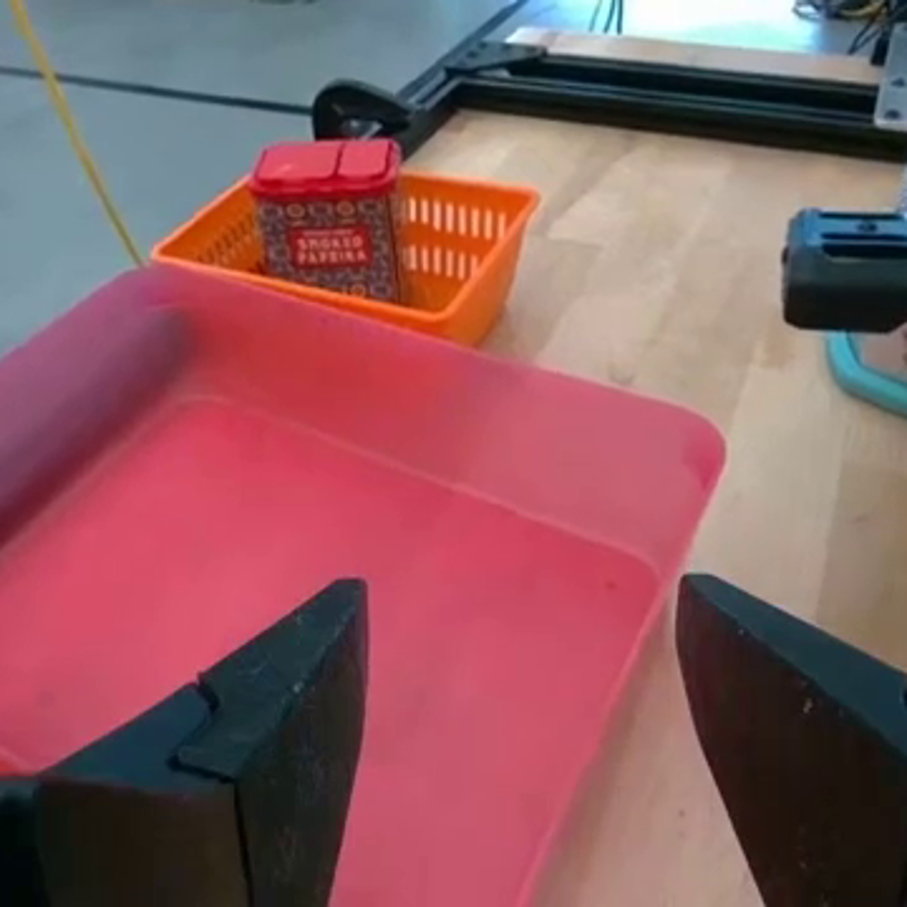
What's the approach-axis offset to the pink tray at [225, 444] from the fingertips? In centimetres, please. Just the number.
24.2
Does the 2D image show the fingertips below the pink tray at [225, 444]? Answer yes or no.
yes
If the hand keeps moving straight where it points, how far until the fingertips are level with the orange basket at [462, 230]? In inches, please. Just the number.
12.9
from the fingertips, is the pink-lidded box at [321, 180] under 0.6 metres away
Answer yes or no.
yes
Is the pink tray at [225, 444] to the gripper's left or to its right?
left
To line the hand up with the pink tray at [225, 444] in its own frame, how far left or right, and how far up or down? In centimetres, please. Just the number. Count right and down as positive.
(-10.6, 6.0)
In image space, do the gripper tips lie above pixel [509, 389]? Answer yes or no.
no
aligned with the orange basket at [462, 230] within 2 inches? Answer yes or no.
yes
